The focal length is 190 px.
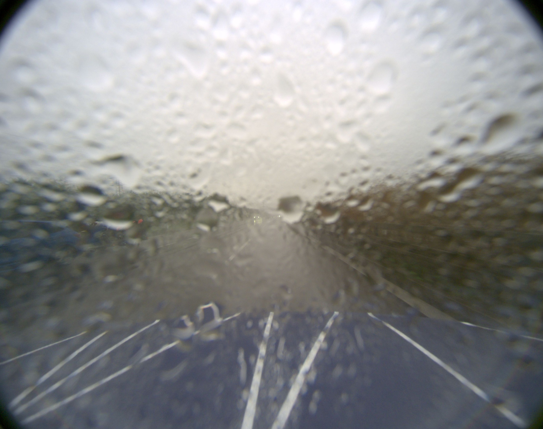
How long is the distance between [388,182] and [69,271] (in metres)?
11.2

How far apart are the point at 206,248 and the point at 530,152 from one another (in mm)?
10111

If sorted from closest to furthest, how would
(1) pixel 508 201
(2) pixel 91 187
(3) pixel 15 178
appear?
1. (1) pixel 508 201
2. (3) pixel 15 178
3. (2) pixel 91 187

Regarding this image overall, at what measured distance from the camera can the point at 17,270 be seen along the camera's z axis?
16.6 ft

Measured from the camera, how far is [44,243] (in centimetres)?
570

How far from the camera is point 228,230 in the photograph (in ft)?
68.1

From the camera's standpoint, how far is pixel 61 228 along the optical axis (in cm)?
641

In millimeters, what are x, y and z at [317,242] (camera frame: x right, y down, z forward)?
(2460, 1391, 10362)

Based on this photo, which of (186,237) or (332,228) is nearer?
(332,228)

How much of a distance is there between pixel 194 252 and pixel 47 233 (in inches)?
185

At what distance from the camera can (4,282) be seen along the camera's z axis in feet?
15.7

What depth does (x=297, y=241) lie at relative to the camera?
1035 centimetres

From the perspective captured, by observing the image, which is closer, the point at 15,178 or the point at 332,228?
the point at 332,228

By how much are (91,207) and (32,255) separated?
20648mm

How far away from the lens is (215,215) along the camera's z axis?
2151 inches

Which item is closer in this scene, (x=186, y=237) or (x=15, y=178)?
(x=186, y=237)

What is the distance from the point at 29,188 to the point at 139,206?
1306 cm

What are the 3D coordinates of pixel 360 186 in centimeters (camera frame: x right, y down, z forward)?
(356, -121, 777)

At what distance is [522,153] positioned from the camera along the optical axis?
9.79 ft

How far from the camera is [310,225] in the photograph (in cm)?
1650

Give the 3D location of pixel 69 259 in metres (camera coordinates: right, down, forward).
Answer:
(-6.70, 1.39, 6.28)

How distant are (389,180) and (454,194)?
2.12 m

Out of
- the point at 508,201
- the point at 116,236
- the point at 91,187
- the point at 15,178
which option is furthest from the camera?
the point at 91,187
